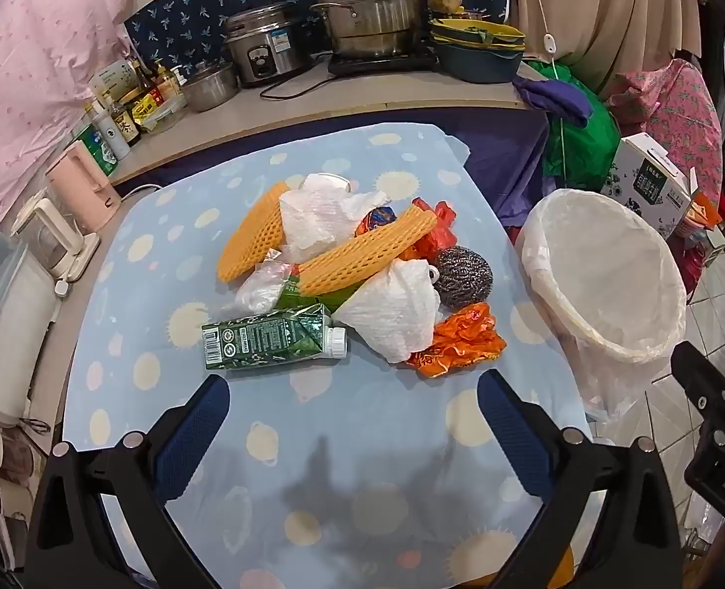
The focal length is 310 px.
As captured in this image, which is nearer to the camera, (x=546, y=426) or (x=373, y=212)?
(x=546, y=426)

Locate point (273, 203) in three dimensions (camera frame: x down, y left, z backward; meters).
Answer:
(-0.104, 0.101, -0.326)

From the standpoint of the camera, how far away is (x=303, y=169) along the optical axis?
1.516ft

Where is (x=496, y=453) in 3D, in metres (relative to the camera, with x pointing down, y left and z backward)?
(0.139, -0.118, -0.221)

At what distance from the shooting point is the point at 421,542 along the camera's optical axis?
187 mm

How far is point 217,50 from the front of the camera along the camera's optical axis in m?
0.808

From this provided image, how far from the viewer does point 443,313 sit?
0.304 meters

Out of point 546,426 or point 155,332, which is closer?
point 546,426

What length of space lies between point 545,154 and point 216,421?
3.047ft

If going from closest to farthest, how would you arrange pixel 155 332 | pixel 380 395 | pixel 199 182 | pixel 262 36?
pixel 380 395
pixel 155 332
pixel 199 182
pixel 262 36

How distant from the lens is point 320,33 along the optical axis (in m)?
0.802

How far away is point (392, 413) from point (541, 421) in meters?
0.197

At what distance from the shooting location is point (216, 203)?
0.457 metres

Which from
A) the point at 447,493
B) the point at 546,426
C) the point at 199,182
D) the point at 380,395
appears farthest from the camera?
the point at 199,182

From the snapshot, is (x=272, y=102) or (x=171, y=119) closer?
(x=272, y=102)

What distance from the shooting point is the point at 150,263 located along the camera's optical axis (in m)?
0.406

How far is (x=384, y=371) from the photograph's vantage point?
0.910ft

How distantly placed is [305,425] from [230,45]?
98.7cm

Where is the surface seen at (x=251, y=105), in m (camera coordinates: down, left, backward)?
(-0.493, 0.285, -0.646)

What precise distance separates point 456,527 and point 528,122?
84.0 cm

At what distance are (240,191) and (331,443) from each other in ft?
1.368

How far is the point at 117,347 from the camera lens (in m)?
0.324
